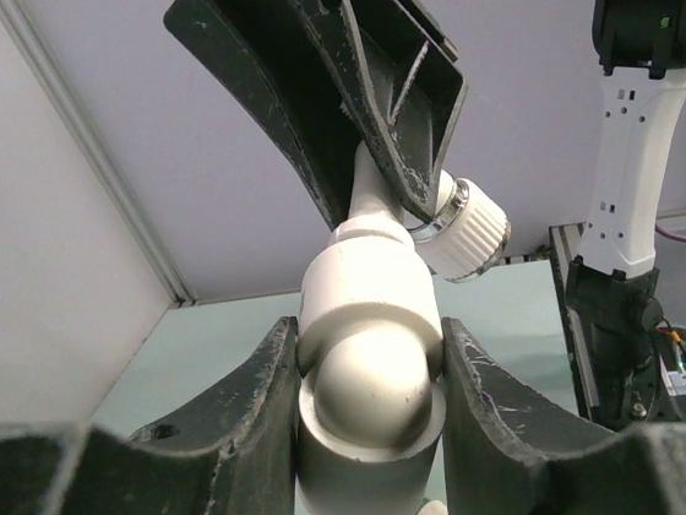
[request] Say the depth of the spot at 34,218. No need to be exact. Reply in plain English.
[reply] Looks like 83 centimetres.
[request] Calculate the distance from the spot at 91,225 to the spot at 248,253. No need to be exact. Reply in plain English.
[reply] That's roughly 27 centimetres.
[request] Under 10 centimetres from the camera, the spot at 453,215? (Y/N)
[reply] N.
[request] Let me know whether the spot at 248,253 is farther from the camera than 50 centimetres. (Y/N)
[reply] Y.
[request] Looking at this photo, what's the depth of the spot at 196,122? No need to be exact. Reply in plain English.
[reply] Approximately 89 centimetres.
